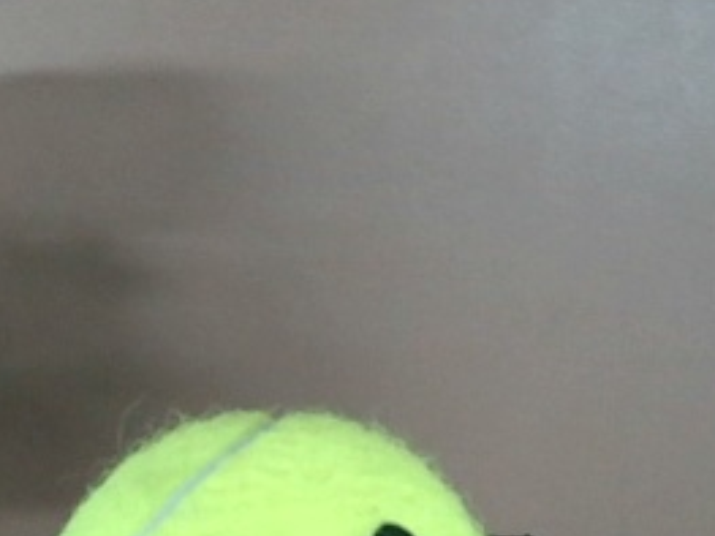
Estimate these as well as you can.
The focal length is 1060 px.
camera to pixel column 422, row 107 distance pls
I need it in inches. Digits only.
20
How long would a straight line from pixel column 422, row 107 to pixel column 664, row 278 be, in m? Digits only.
0.14
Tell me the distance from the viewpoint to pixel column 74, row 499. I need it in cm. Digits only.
53
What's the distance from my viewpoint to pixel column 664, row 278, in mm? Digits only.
505
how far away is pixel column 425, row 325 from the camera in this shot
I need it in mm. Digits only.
513
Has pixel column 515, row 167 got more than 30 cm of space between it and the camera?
yes
